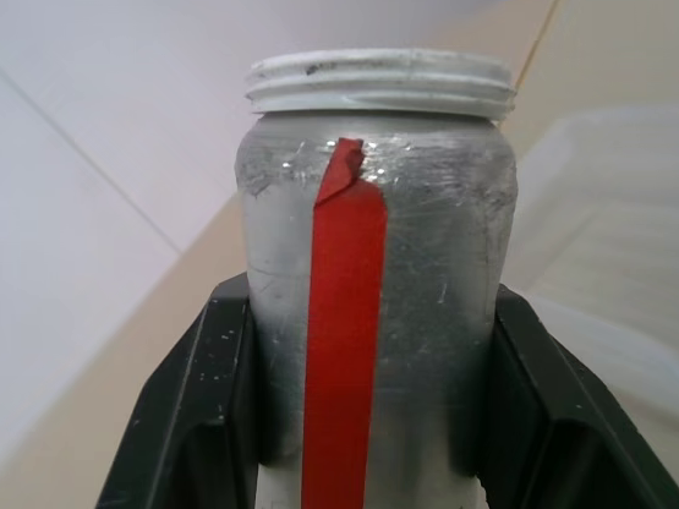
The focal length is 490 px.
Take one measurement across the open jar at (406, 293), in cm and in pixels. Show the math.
Physical size ≈ 3.5 cm
Endpoints: (249, 298), (495, 291)
Size in the image = √((495 - 249)² + (298 - 291)²) = 246 px
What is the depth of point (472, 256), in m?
0.06
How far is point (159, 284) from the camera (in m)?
0.58
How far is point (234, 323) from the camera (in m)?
0.07
